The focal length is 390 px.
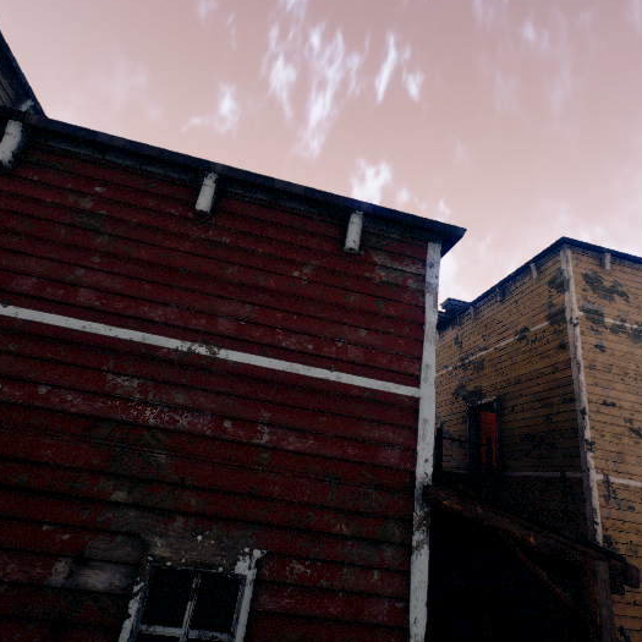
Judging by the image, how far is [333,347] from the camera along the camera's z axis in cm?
427

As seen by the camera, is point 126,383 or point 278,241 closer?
point 126,383

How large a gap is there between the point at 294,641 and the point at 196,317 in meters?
3.02

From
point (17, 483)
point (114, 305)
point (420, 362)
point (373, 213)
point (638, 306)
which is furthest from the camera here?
point (638, 306)

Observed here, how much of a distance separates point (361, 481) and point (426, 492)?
64cm

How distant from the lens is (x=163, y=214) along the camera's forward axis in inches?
175

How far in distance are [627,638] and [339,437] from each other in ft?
27.8

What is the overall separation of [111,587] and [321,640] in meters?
1.77

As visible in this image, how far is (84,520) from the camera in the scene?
331 cm

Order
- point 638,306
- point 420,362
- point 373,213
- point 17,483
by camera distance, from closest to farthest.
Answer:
point 17,483
point 420,362
point 373,213
point 638,306

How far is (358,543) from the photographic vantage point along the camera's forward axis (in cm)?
366

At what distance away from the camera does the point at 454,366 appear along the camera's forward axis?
15.7 meters

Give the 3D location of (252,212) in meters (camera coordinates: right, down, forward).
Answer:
(-0.82, -1.30, 4.66)

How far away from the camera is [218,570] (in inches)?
132

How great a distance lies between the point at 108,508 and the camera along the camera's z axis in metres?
3.38

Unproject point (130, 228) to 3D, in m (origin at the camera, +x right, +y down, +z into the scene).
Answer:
(-2.09, -1.02, 4.30)

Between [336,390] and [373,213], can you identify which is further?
[373,213]

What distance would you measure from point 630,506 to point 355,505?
27.6 ft

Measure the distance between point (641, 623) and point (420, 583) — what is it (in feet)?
25.4

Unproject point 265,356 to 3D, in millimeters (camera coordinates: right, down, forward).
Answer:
(-571, 365, 4083)

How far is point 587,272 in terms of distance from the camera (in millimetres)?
10741

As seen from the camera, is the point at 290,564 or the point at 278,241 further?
the point at 278,241

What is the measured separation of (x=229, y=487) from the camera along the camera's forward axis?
142 inches
